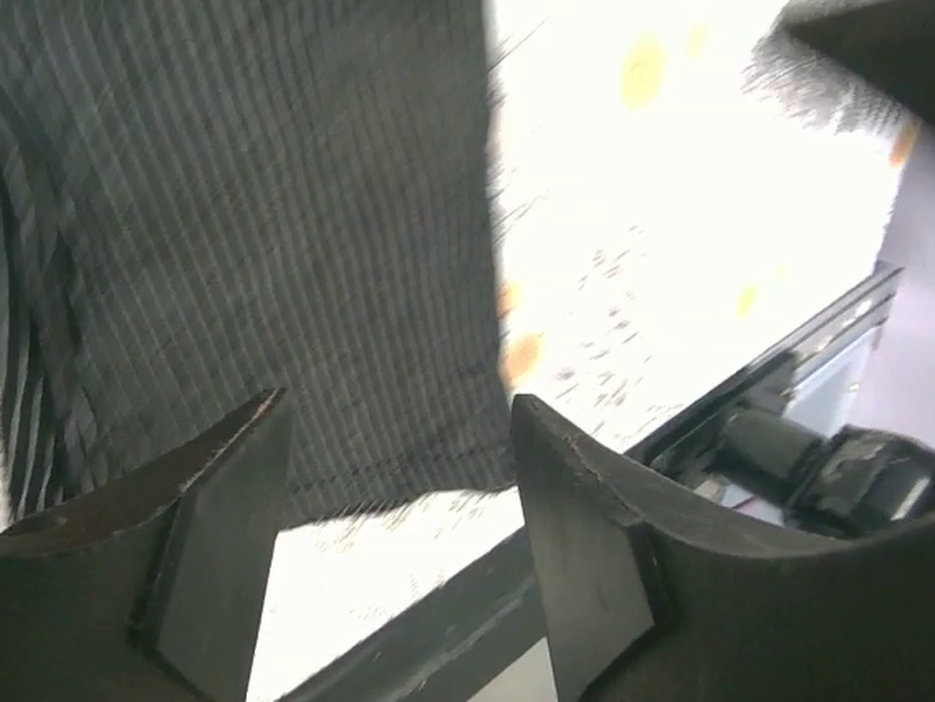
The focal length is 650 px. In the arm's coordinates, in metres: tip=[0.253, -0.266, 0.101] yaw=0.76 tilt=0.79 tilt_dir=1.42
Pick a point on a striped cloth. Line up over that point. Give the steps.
Striped cloth: at (214, 126)
Going straight down, the gripper lands at: (241, 299)
Error right in the image: about -0.003 m
Error up in the image: about 0.054 m
Image right, in the arm's axes = (cos(yaw), sin(yaw)) = (cos(0.76), sin(0.76)) = (0.725, 0.689)
Image up, in the arm's axes = (-sin(yaw), cos(yaw)) = (-0.689, 0.725)
Move = error right * image right + error up * image up = -0.003 * (0.725, 0.689) + 0.054 * (-0.689, 0.725) = (-0.039, 0.037) m
New position = tip + move = (0.253, -0.266) + (-0.039, 0.037) = (0.214, -0.229) m
Length of the move = sqrt((-0.039)^2 + 0.037^2) = 0.054 m
Lined up before moving (within 0.02 m)? 0.054 >= 0.02, so no
